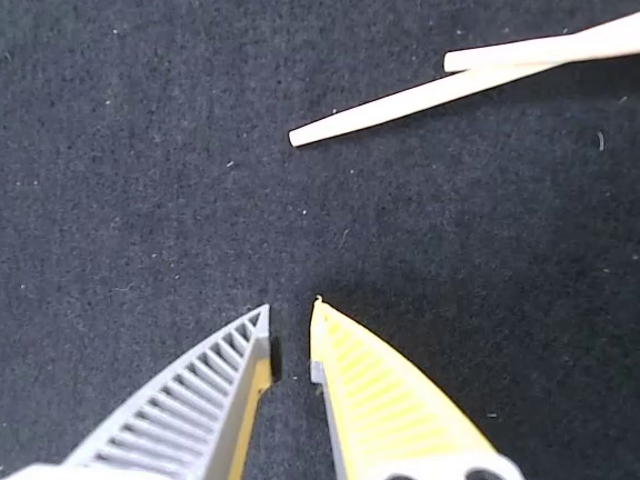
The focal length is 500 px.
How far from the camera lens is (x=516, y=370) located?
0.125m

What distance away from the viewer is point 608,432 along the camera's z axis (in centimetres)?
12.1

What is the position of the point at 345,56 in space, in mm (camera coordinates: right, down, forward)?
(7, -49, 135)

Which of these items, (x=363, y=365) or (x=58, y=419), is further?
(x=58, y=419)

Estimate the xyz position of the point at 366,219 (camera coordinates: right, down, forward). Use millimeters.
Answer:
(12, -5, 132)

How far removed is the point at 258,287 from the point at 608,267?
0.086 m

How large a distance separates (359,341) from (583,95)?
0.080m

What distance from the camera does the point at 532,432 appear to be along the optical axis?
12.4 centimetres

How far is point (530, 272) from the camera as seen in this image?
4.92 inches

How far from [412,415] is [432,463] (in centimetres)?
1.4

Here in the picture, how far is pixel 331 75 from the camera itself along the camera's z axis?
0.442 feet

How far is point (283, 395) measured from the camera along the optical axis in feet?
0.439

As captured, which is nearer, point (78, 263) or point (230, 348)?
point (230, 348)

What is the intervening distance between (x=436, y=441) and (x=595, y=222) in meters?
0.071

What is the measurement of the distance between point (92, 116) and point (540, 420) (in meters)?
0.145

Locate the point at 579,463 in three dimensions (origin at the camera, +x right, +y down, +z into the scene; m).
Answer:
(0.061, 0.053, 0.122)

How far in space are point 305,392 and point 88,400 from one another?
2.51 inches

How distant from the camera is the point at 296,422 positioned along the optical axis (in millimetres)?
133

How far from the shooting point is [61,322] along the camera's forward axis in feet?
0.478

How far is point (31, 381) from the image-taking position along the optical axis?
0.482 feet
